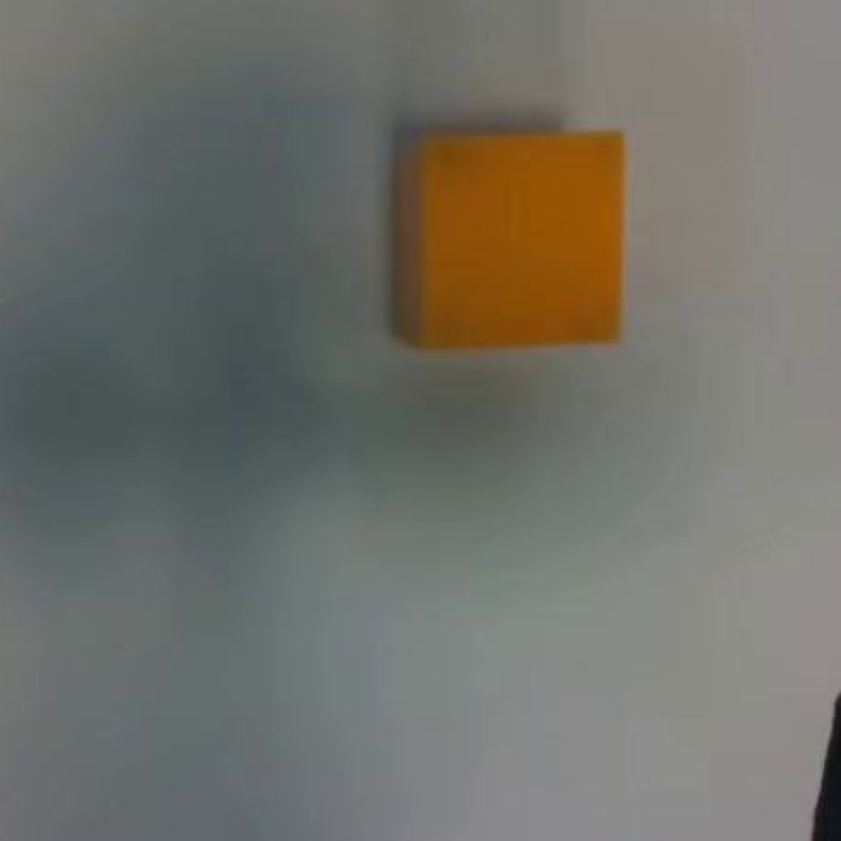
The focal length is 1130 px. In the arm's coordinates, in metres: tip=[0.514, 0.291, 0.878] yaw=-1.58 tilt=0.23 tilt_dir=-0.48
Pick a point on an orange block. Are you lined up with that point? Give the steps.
Orange block: pixel (510, 227)
Going straight down, the gripper lands at: (309, 463)
Offset right in the picture ≈ 0.039 m
Offset up in the picture ≈ 0.053 m
Picture right, in the arm's axes = (cos(yaw), sin(yaw)) = (cos(-1.58), sin(-1.58)) = (-0.009, -1.000)
Picture up, in the arm's axes = (-sin(yaw), cos(yaw)) = (1.000, -0.009)
Move = offset right × picture right + offset up × picture up = 0.039 × (-0.009, -1.000) + 0.053 × (1.000, -0.009) = (0.053, -0.039) m
Goal = tip + move = (0.514, 0.291) + (0.053, -0.039) = (0.567, 0.252) m
Distance to move = √(0.053² + (-0.039)²) = 0.066 m
Lined up (within 0.02 m)? 0.066 ≥ 0.02, so no
